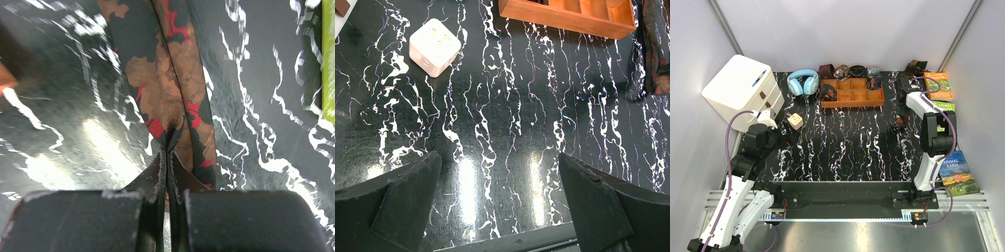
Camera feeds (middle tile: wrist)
Depth estimate for the spot at pixel (370,95), please. Measure in centimetres. Format: JSON
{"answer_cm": 30.5}
Is the distance from the camera to the spot at pixel (404,143) smaller than the distance from the camera to the black table at (508,105)? Format: JSON
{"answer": true}
I want the one farther from the camera, the spot at pixel (636,218) or the spot at pixel (399,193). Format: JSON
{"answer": "spot at pixel (399,193)"}
The black table at (508,105) to the spot at pixel (399,193), how far, in centimetres? Format: JSON
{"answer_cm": 31.5}
Between the spot at pixel (653,62) and the spot at pixel (497,57), what's closest to the camera? Format: JSON
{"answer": "spot at pixel (497,57)"}
Depth of the spot at pixel (532,10) from the viewer, in centimetres? Format: JSON
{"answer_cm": 40.4}
